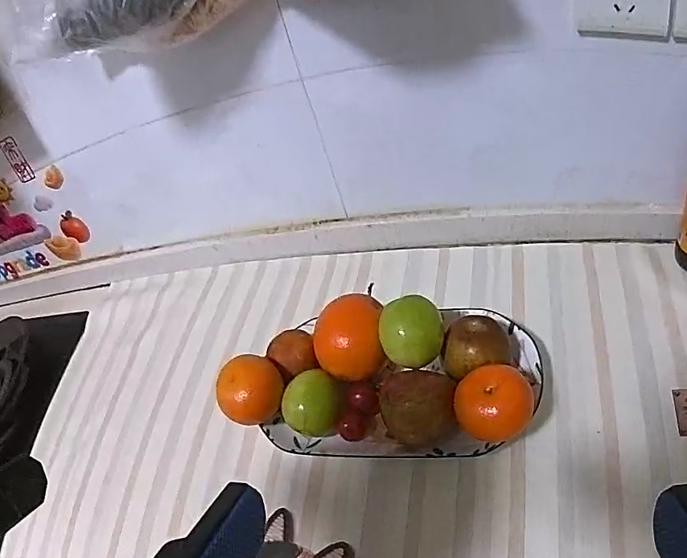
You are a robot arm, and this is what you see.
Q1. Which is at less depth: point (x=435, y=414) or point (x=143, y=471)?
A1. Point (x=435, y=414) is the nearer one.

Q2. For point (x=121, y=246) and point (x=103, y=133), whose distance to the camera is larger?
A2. The more distant is point (x=121, y=246).

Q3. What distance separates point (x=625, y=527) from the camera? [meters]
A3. Around 0.306 meters.

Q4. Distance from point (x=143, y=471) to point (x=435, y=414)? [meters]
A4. That's roughly 0.336 meters.

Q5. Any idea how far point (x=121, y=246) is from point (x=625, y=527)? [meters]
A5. Approximately 0.747 meters.

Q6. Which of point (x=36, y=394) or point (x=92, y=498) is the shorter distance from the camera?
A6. Point (x=92, y=498) sits closer.

